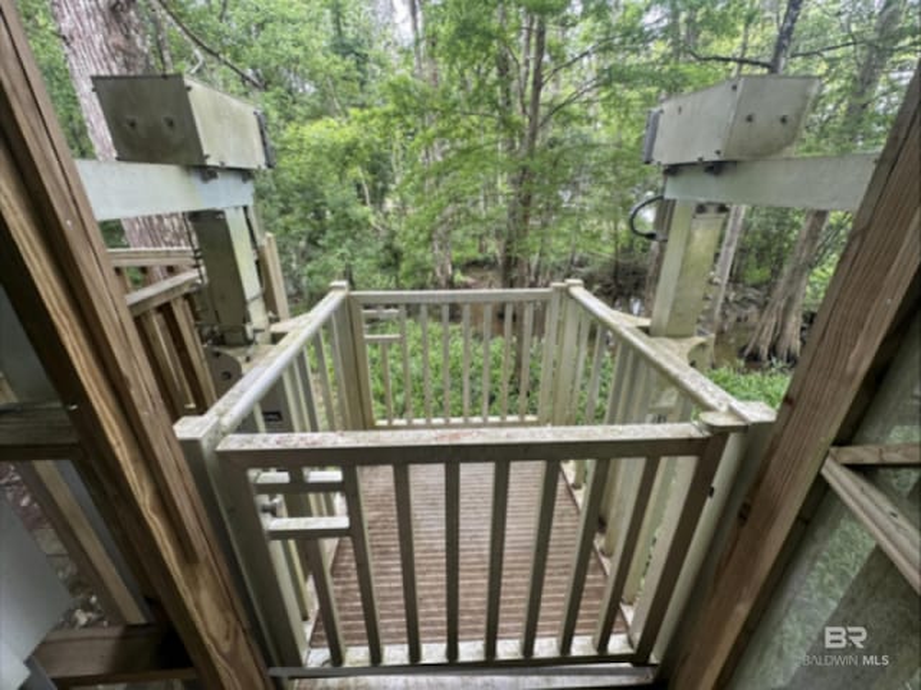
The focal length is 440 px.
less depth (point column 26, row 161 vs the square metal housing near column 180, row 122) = point column 26, row 161
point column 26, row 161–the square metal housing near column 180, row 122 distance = 47 cm
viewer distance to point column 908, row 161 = 51 cm
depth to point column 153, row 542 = 66 cm
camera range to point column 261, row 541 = 84 cm
